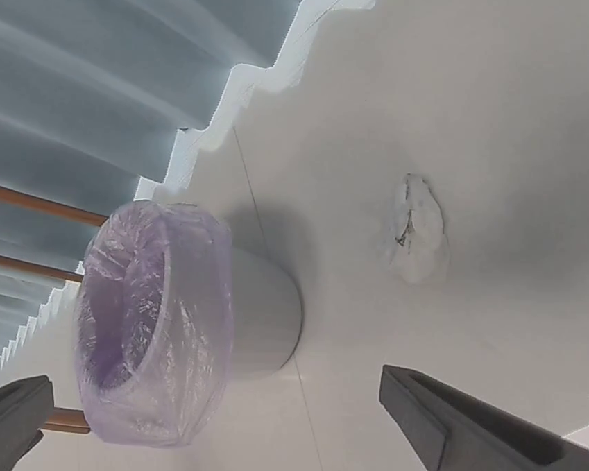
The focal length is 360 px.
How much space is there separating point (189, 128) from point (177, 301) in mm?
528

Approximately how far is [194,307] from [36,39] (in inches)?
20.70

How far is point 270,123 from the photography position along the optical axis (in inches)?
25.56

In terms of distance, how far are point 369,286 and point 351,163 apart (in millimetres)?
178

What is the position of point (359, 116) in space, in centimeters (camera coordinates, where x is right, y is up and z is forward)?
(10.0, 17.6, 52.7)

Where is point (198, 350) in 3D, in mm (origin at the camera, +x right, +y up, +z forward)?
(-87, -109, 322)

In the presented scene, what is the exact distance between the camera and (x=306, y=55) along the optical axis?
636mm

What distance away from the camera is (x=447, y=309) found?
0.389 meters

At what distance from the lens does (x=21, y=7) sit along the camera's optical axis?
0.405 metres

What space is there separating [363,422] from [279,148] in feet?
1.447

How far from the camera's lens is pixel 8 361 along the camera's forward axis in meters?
1.423

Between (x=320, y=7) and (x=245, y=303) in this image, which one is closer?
(x=245, y=303)

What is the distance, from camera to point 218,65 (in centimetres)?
68.8

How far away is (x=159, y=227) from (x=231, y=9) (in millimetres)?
441

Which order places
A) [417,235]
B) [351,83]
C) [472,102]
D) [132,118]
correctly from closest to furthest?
[417,235] → [472,102] → [351,83] → [132,118]

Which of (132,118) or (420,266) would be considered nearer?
(420,266)

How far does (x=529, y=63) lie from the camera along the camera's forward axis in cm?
38.4

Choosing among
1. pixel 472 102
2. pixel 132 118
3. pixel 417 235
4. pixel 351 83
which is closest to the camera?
pixel 417 235

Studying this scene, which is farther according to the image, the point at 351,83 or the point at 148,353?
the point at 351,83

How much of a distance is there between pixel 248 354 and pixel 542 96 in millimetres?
461

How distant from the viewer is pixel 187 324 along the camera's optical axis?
1.048ft

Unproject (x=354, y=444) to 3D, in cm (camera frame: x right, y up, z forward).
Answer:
(7.9, -24.8, 40.4)

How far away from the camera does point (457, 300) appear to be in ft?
1.261
